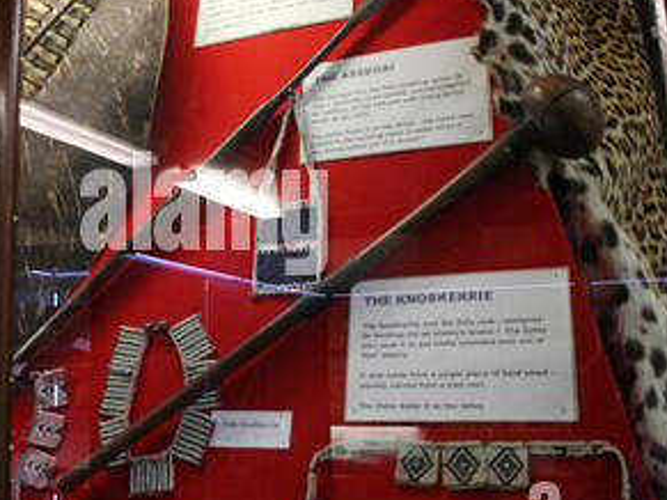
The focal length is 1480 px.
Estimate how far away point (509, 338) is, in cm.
136.4
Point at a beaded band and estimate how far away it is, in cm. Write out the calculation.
Position in the image: (459, 475)
Endpoints: (308, 471), (626, 469)
Apparent size = sqrt((626 - 308)^2 + (471 - 469)^2) = 318 px
Real size ≈ 29.5 cm
Distance = focal length * real size / apparent size = 1480 * 29.5 / 318 = 137.3 cm
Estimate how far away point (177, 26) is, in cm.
165.0
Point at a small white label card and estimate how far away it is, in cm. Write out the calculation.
Position in the image: (464, 349)
Endpoints: (349, 356), (571, 342)
Apparent size = sqrt((571 - 349)^2 + (356 - 342)^2) = 222 px
Real size ≈ 20.9 cm
Distance = focal length * real size / apparent size = 1480 * 20.9 / 222 = 139.3 cm
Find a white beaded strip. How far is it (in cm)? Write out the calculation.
Position in the image: (399, 446)
Endpoints: (308, 475), (629, 473)
Apparent size = sqrt((629 - 308)^2 + (475 - 473)^2) = 321 px
Real size ≈ 31.0 cm
Distance = focal length * real size / apparent size = 1480 * 31.0 / 321 = 142.9 cm
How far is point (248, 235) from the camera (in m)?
1.521
